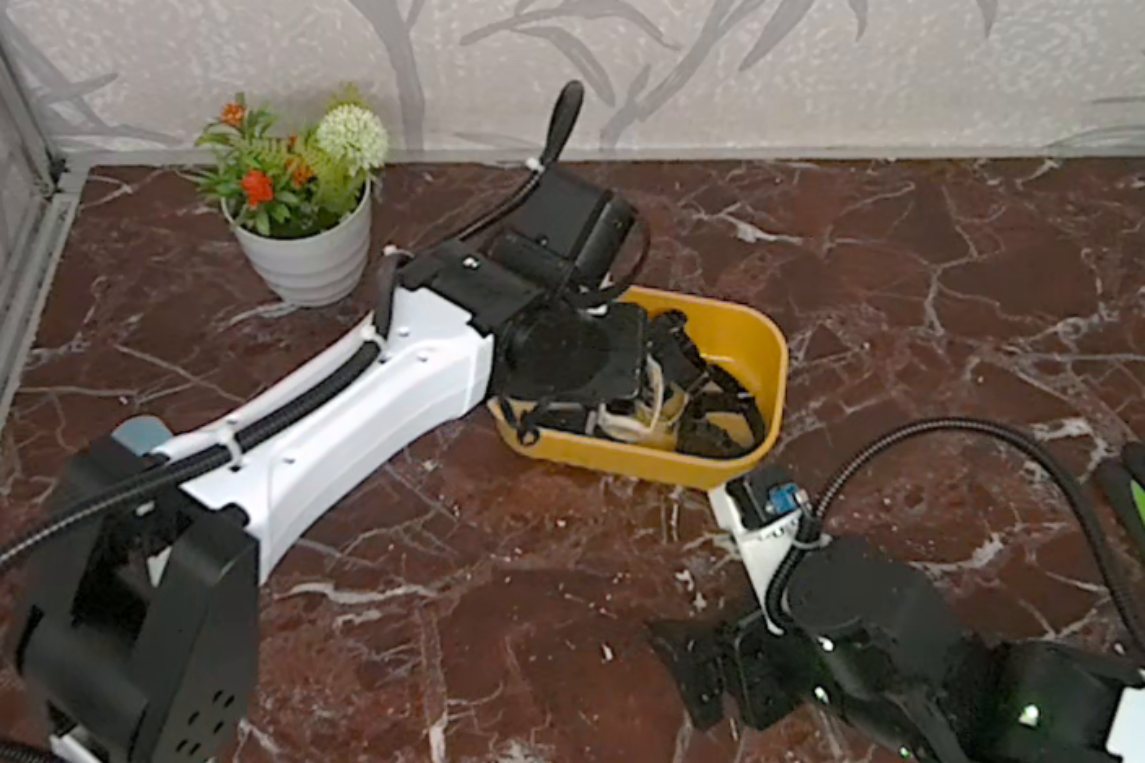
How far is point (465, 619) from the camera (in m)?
0.927
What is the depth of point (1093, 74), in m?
1.205
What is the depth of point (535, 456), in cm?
100.5
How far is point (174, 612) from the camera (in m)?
0.472
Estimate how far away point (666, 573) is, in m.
0.944
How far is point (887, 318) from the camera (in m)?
1.105
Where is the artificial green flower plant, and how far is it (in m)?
(277, 181), 1.005 m
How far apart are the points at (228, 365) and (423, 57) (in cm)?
35.3
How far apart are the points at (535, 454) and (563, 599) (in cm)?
12.6
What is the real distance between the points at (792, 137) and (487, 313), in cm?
71.4
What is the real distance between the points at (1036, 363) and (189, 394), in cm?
75.6
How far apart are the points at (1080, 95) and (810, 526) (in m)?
0.749
